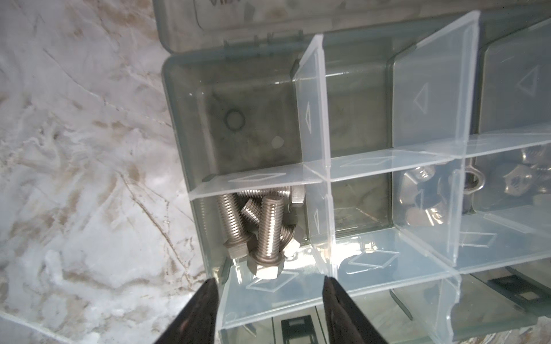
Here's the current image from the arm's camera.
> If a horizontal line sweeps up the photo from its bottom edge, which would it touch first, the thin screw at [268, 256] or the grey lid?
The thin screw.
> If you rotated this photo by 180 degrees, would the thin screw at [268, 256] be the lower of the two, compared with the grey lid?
No.
